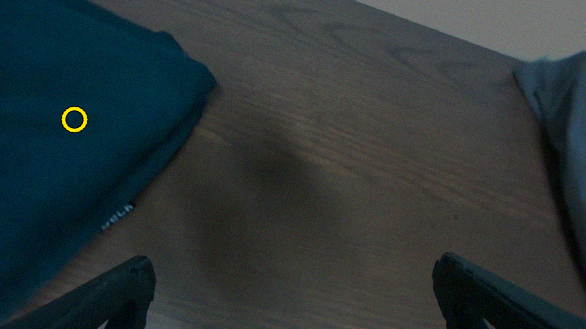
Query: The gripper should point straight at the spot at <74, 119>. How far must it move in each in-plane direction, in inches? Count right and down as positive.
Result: (-5.8, -0.5)
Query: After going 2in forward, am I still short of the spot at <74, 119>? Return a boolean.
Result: True
